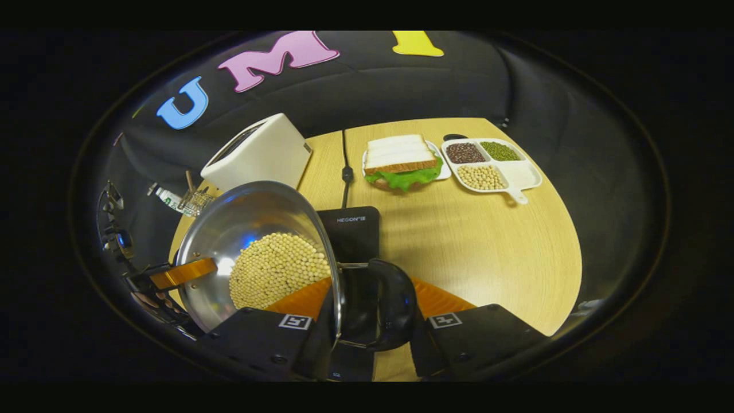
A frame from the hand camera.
At what distance from the camera does the point at (282, 322) appear? Report lengths in m.
Somewhere near 0.061 metres.
Depth reading at the point at (370, 103)? Report lengths in m.
That's 0.374 metres.
For this photo, is the point at (355, 107) or the point at (408, 337) closer to the camera?
Going with the point at (408, 337).
need distance the point at (408, 337) to the point at (278, 238)
Report lengths in m.
Roughly 0.191 metres.
how about the point at (405, 237), is it farther than 0.15 metres from the camera
Yes
What distance is the point at (401, 308) from the camera at? Report lengths in m.
Estimated at 0.086 metres.
Distance of the point at (278, 238) from the lens? Report lengths in m.
It's roughly 0.198 metres from the lens.
